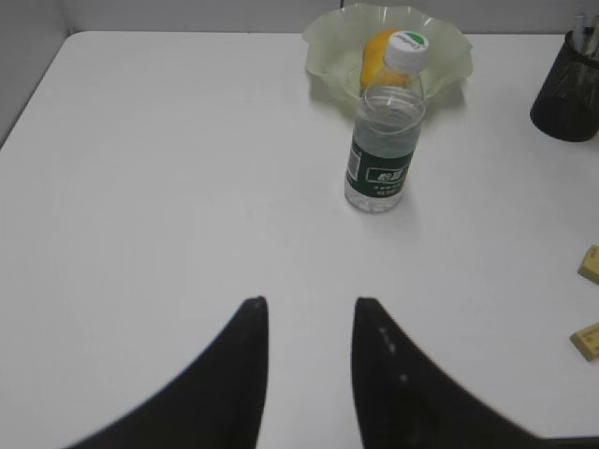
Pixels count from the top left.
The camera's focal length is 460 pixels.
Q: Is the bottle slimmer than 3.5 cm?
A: No.
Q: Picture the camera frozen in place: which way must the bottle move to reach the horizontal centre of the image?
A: Left.
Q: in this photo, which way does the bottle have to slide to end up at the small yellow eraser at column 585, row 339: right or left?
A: Right.
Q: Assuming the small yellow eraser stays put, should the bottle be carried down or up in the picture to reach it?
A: Down.
